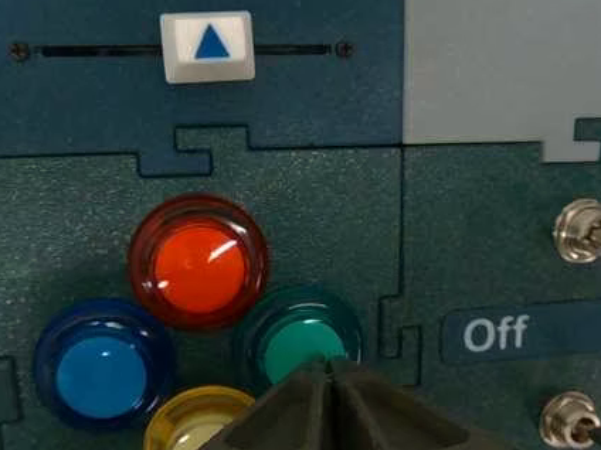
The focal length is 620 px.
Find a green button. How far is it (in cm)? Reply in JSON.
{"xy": [304, 341], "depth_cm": 14.3}
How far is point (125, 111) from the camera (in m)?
0.13
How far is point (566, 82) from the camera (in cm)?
14.9
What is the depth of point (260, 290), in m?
0.14
